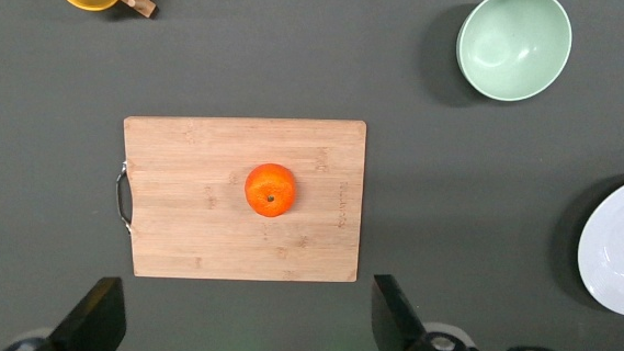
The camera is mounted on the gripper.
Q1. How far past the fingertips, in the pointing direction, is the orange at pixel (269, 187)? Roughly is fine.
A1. 37 cm

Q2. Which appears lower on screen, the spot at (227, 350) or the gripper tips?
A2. the spot at (227, 350)

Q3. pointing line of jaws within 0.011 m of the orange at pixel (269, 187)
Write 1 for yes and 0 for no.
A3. 0

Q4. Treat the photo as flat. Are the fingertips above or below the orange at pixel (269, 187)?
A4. below

